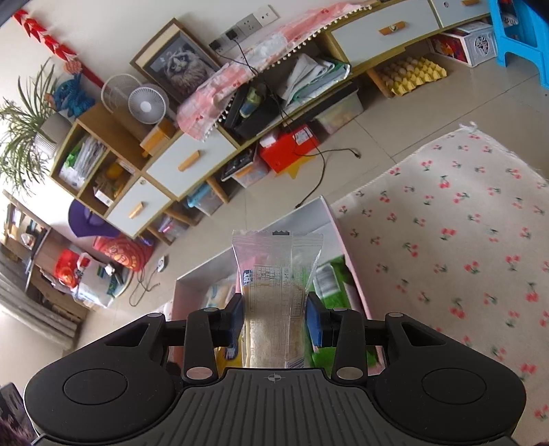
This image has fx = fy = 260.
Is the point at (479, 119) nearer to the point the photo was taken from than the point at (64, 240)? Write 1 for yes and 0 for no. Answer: 1
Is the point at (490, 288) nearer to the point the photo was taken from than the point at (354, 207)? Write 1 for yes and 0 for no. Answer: 1
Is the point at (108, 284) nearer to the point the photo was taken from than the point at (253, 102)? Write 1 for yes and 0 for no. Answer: 0
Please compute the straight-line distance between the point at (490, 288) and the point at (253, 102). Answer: Around 33.8 inches, point to point.
